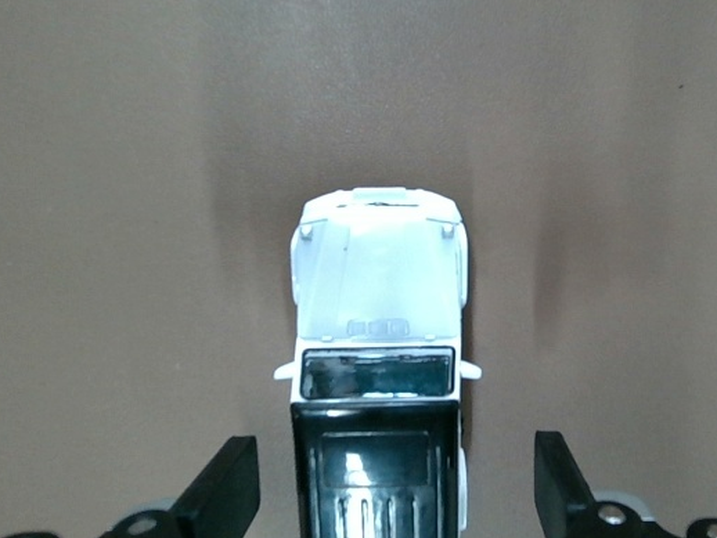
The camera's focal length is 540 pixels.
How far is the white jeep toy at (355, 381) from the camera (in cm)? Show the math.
Physical size: about 4.4 cm
Edges: (292, 381), (460, 381)
Size in pixels = 460 - 292 = 168 px
Distance = focal length * physical size / size in pixels = 540 * 4.4 / 168 = 14.1 cm
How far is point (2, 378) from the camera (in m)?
0.187
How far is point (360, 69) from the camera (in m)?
0.169
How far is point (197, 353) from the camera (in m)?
0.187
